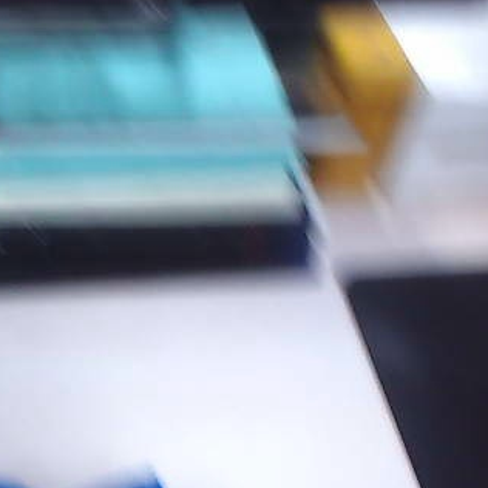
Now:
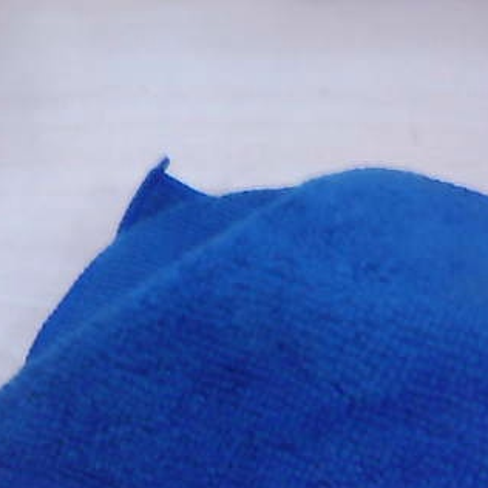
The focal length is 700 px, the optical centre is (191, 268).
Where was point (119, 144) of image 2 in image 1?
out of view
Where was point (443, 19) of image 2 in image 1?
[59, 327]
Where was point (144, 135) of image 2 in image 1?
out of view
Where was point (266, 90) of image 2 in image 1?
out of view
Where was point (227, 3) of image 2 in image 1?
out of view
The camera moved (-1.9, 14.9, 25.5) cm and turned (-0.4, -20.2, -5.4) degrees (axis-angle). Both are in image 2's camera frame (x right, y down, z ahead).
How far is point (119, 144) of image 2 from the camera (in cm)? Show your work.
Same point in image 1: out of view, so can't triangulate
Depth by eye ≈ 27.3 cm
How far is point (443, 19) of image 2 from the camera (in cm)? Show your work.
Same point in image 1: (59, 327)
Lens distortion: small
Corrected for the turn = (59, 327) rotated by (0.4, 20.2, 5.4) degrees = (303, 321)
Shift in y = 321 − 19 = 302 px
Pixels from centre = 321 − 268 = 53 px
Depth = (focal length × move down − pixels from centre × move ahead) / shift = (700 × 14.9 − 53 × 25.5) / 302 = (10430 − 1351.5) / 302 = 9078.5 / 302 = 30.1 cm
